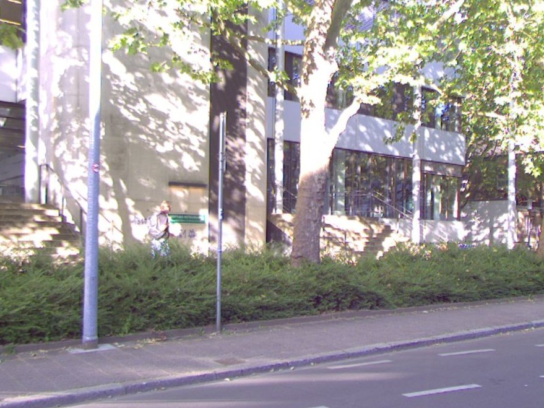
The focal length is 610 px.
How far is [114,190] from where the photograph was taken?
1697 centimetres

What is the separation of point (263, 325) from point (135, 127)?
9.26 meters

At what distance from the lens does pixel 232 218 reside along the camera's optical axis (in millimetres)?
19209

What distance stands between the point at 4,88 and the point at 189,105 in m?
6.22

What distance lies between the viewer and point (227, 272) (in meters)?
10.5

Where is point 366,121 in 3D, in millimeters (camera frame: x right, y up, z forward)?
(4580, 3827, 29704)

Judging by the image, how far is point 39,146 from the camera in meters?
18.0

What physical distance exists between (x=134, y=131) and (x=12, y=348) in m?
10.4

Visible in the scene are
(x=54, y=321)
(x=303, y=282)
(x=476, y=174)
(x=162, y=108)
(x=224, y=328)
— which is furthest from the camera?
(x=476, y=174)

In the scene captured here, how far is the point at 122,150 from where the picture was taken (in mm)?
17140

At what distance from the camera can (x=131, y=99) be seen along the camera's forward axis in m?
17.3

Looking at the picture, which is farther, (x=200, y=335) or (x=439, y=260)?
(x=439, y=260)

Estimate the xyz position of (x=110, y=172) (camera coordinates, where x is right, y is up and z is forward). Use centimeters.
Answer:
(-435, 82, 1696)

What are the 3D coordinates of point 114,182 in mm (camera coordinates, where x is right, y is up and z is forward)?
(-4253, 547, 16969)

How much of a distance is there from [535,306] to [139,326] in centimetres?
890

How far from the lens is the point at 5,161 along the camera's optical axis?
22.0 m

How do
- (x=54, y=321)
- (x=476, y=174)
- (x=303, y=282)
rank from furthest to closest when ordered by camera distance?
(x=476, y=174) > (x=303, y=282) > (x=54, y=321)

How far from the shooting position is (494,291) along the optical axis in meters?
13.8

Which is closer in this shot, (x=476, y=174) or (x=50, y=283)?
(x=50, y=283)

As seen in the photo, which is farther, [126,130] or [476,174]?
[476,174]

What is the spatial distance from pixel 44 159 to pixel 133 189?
2.69m

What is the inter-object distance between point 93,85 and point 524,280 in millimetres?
11225

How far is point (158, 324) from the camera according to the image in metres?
8.95
